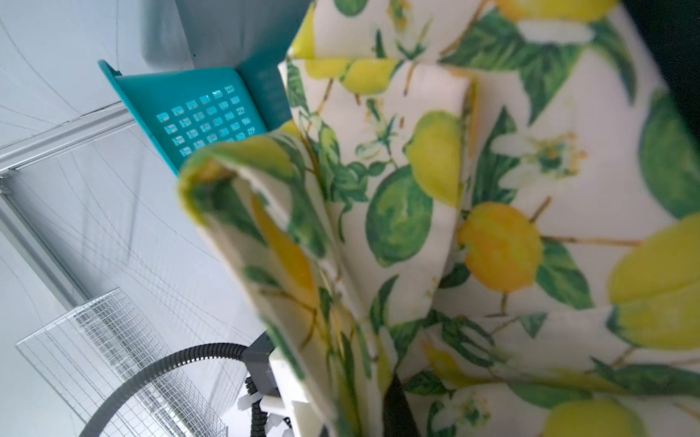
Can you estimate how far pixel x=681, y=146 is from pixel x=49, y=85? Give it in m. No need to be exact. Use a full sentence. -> In the real scene, pixel x=49, y=85 and pixel x=681, y=146 are separated by 0.67 metres, point to point.
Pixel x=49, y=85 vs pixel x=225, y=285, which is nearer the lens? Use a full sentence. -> Comparing pixel x=49, y=85 with pixel x=225, y=285, the nearer to the camera is pixel x=49, y=85.
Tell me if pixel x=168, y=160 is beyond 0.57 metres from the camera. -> No
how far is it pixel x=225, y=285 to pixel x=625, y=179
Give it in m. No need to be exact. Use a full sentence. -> The distance separating pixel x=225, y=285 and pixel x=625, y=179 is roughly 0.71 metres.
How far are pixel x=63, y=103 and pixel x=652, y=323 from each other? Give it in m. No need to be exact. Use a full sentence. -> The distance from pixel x=63, y=103 to pixel x=652, y=323 is 0.73 metres.
